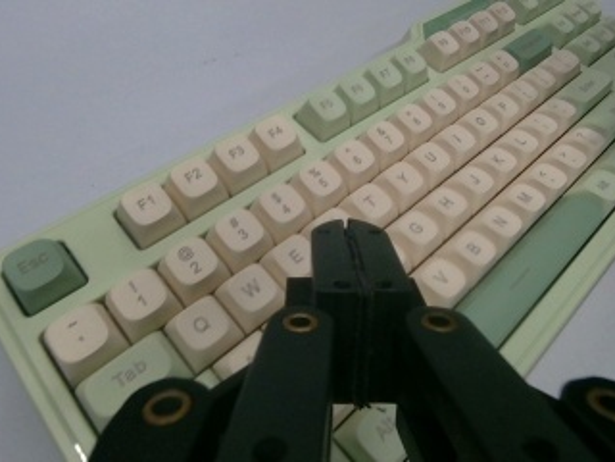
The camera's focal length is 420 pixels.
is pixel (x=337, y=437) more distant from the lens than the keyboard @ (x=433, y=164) no
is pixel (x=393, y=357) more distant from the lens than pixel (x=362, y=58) no
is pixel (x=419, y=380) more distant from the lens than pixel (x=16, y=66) no
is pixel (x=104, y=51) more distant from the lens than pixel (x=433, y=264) yes
